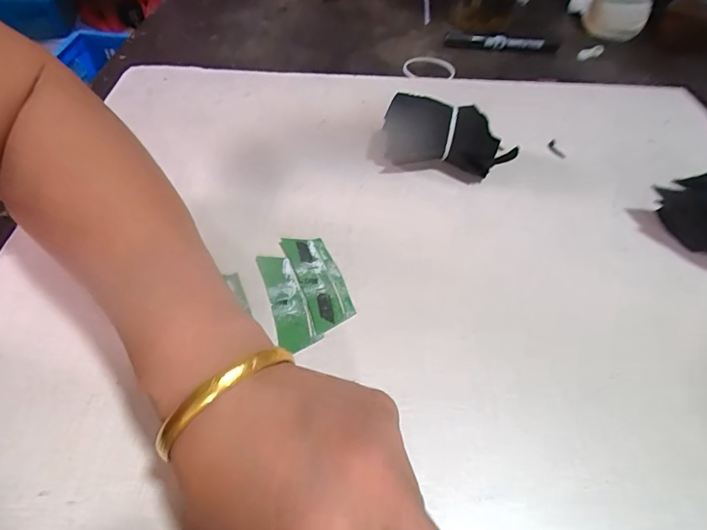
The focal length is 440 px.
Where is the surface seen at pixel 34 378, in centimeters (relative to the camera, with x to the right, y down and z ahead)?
(-16.8, 6.0, 23.2)

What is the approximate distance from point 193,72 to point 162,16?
0.147 metres

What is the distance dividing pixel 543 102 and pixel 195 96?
0.339 meters

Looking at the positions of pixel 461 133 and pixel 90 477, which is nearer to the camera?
pixel 90 477

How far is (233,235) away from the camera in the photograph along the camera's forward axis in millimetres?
309

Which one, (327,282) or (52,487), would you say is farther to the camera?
(327,282)

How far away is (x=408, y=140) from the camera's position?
0.356 m

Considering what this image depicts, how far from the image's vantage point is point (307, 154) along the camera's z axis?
37.8 centimetres

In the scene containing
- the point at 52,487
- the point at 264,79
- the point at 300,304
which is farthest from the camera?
the point at 264,79

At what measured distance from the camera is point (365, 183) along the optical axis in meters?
0.348

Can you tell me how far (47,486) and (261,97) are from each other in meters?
0.342

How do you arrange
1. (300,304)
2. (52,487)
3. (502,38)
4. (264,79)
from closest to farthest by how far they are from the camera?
(52,487) → (300,304) → (264,79) → (502,38)

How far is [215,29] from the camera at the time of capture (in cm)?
51.8

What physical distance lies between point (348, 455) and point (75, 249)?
16.0 centimetres

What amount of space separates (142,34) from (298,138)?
0.271 meters

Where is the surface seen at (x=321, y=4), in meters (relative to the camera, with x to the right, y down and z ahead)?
(-0.042, -0.344, 0.580)

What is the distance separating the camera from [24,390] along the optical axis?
8.99 inches

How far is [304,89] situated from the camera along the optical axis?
1.448 feet

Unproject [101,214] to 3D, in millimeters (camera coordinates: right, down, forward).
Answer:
(-116, -23, 203)

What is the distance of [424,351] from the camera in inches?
10.07

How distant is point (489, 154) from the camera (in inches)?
13.32

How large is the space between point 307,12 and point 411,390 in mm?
525

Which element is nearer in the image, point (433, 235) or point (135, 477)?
point (135, 477)
